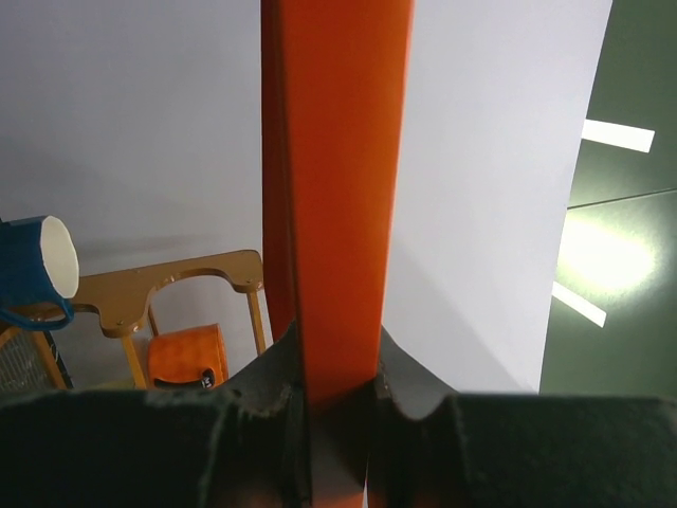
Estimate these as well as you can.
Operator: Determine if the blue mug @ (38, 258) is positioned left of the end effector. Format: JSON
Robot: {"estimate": true}
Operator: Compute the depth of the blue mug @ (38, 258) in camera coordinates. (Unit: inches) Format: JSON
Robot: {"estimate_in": 14.3}
